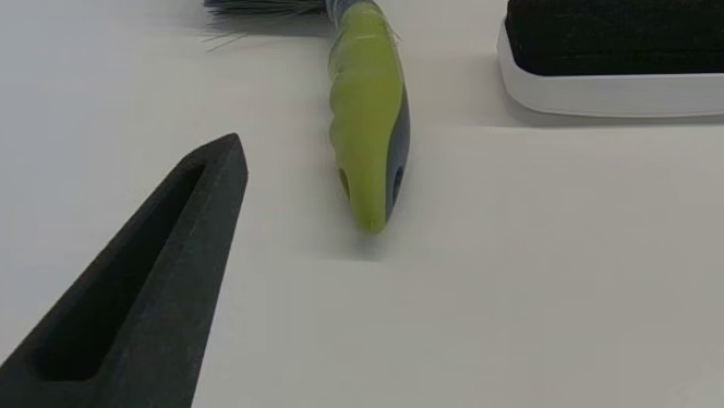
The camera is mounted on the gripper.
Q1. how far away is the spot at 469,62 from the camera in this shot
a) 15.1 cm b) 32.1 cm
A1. b

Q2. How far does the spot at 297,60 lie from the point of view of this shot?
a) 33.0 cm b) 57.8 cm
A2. a

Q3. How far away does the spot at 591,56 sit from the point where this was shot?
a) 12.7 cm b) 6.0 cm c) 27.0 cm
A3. c

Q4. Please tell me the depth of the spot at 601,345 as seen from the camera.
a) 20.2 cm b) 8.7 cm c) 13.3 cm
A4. a

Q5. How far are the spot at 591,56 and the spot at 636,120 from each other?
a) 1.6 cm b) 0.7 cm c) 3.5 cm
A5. c

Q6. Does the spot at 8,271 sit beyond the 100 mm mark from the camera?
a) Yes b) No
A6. a

